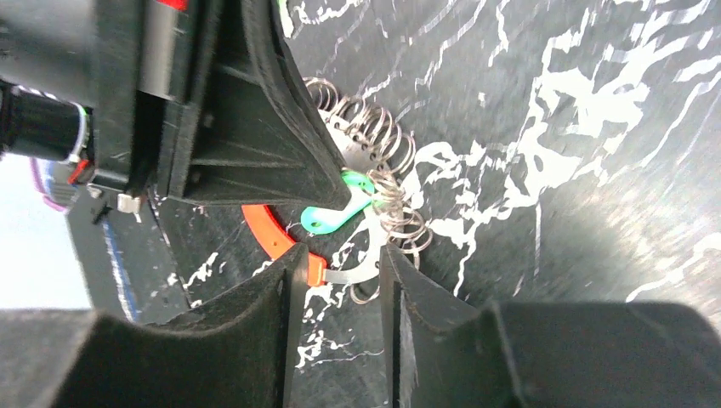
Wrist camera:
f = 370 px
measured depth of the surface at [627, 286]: 0.142 meters
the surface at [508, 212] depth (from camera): 0.167 meters
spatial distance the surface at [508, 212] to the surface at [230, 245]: 0.185 meters
